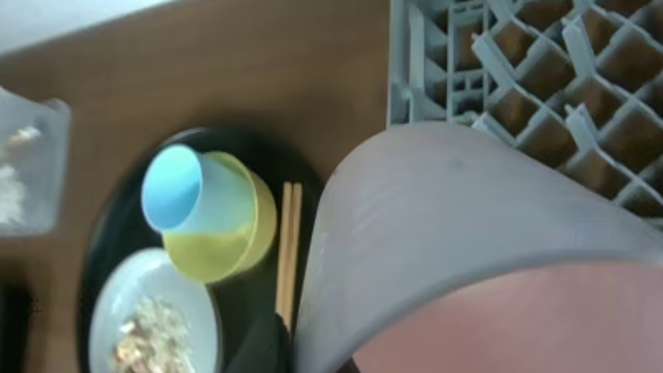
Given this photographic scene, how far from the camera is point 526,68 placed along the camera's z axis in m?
0.413

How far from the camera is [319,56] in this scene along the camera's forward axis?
536 millimetres

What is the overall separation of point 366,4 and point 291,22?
0.293 feet

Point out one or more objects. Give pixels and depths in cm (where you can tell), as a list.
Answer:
- pink cup (563, 329)
- rack (629, 32): 37.9 cm

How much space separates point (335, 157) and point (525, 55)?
0.611 ft

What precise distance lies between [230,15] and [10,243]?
45.8 centimetres

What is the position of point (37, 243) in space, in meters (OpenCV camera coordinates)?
(-0.400, 0.077, 0.705)

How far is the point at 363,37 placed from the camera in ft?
1.692

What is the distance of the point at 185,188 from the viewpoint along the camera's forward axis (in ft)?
1.598

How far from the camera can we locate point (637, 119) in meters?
0.371

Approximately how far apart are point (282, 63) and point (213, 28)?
0.121 m

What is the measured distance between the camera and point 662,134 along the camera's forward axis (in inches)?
14.31

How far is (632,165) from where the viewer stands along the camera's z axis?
371 mm

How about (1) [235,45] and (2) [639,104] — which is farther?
(1) [235,45]

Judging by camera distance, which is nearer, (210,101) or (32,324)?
(210,101)

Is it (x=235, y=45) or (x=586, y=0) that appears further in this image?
(x=235, y=45)

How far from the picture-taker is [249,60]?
22.87 inches

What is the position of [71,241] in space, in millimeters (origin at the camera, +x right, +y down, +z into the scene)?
(-333, 71, 670)
